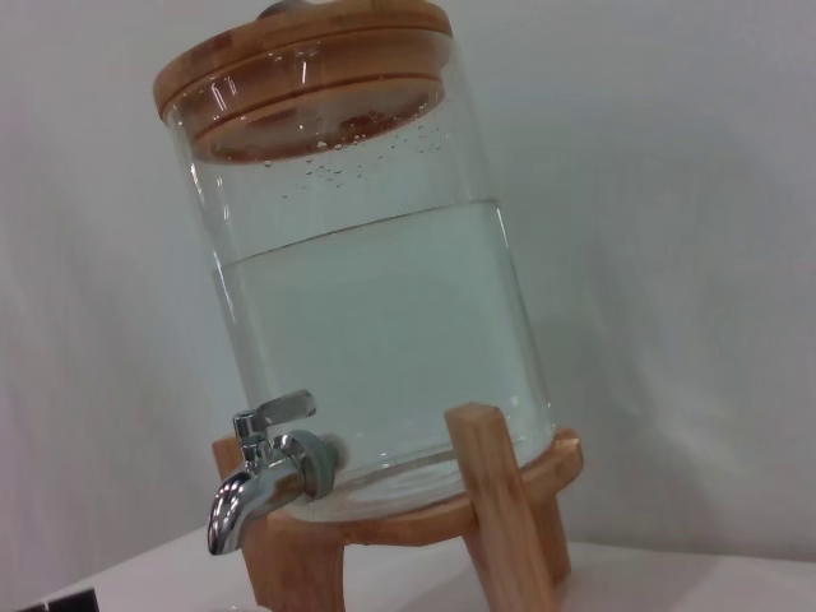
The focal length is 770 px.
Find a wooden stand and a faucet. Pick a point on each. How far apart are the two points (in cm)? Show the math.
Wooden stand: at (505, 517), depth: about 30.9 cm
Faucet: at (287, 468), depth: about 33.9 cm
Offset across the image: about 9.3 cm
Depth offset = 33.9 - 30.9 = 3.0 cm
Straight-line distance = sqrt(offset across the image^2 + depth offset^2) = sqrt(9.3^2 + 3.0^2) = 9.8 cm
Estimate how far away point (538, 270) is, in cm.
50.7
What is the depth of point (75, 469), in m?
1.031
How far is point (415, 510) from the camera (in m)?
0.337
